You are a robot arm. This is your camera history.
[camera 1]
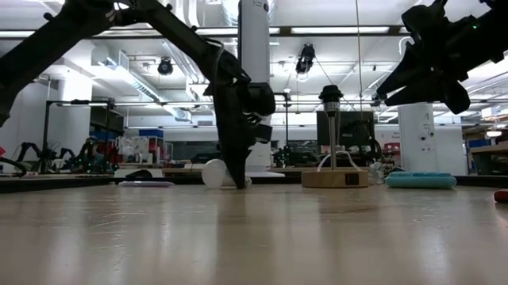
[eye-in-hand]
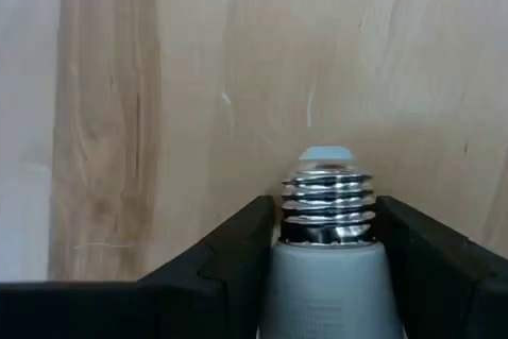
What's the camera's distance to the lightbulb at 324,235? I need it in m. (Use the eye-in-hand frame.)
0.082
